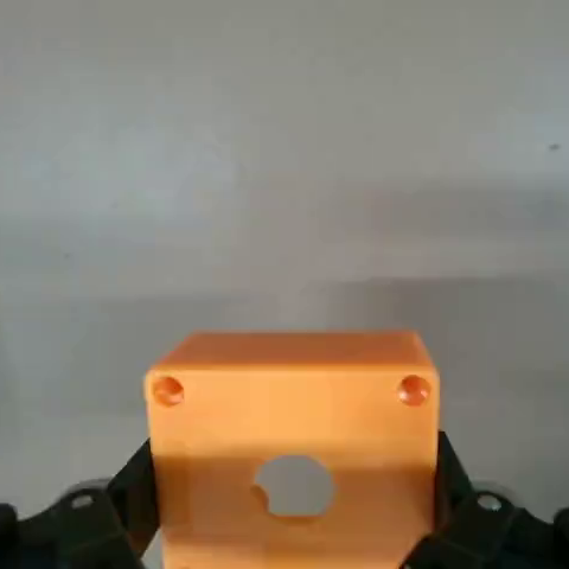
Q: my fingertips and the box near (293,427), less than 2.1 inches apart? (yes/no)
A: yes
